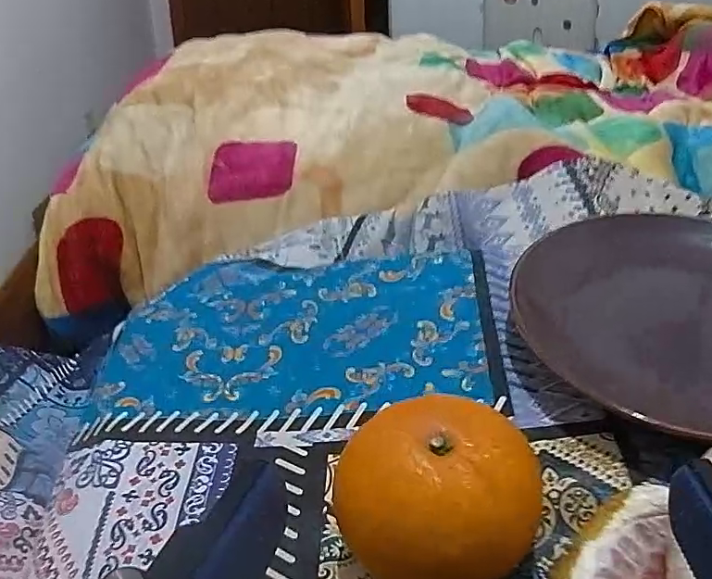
Compare the depth of pixel (198,166) and pixel (465,346); which is closer to the camera? Tell me briefly.
Looks like pixel (465,346).
I need the depth offset of pixel (319,294) relative to pixel (512,518), please. Tell me briefly.
Roughly 6.6 inches farther from the camera.
What distance is pixel (34,31) from the camera at? Tell me briefly.
Its depth is about 57.7 inches.
please estimate depth for pixel (21,197)
Tell me briefly.
It's 57.7 inches away.
Distance of pixel (116,91) from camera < 100 inches?
yes
